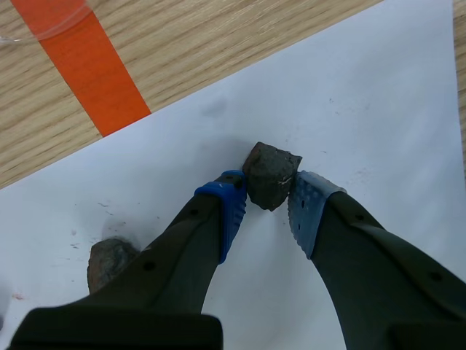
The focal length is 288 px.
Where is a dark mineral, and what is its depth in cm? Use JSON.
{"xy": [271, 174], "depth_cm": 11.8}
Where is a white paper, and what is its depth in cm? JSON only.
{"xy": [378, 109], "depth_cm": 11.7}
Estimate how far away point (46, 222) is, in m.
0.12
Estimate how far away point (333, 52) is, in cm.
10.6
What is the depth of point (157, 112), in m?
0.10
